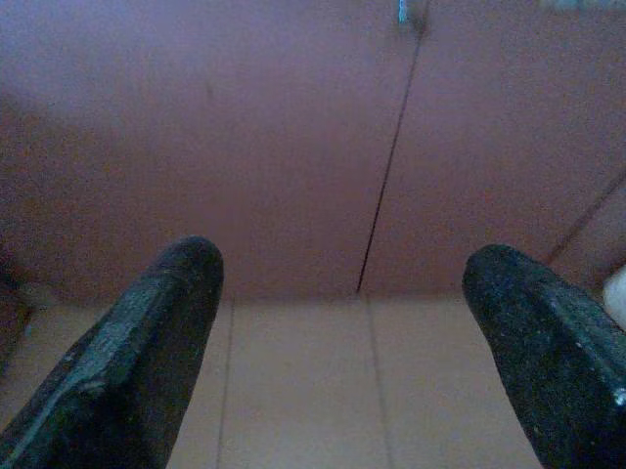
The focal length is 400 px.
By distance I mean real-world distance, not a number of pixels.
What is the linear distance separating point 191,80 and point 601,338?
43.8cm

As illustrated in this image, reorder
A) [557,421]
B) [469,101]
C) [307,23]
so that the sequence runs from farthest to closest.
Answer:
1. [469,101]
2. [307,23]
3. [557,421]

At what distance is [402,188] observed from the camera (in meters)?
0.562

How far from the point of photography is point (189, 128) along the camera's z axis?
46.8cm

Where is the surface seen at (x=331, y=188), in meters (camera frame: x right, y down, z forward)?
(0.024, -0.064, 0.556)

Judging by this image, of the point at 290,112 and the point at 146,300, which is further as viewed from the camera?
the point at 290,112

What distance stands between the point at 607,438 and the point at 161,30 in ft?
1.430

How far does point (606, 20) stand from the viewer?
0.384 meters

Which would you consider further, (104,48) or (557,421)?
(104,48)

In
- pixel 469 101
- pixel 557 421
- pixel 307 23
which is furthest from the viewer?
pixel 469 101

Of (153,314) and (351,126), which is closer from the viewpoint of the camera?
(153,314)

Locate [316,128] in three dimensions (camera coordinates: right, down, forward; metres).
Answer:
(0.003, -0.126, 0.474)

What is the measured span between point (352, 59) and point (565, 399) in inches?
15.73

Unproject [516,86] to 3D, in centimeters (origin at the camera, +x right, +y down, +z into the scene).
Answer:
(22.9, -16.6, 43.9)

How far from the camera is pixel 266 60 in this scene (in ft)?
1.323

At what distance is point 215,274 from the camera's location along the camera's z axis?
96 millimetres

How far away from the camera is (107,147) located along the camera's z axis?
0.486 metres

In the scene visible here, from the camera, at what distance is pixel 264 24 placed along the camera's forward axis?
0.375 m

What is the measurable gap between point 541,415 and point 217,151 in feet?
1.567

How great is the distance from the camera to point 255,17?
370 millimetres

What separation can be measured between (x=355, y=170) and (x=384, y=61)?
0.156m

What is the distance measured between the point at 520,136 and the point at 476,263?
0.475 meters

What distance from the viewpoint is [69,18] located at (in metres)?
0.366
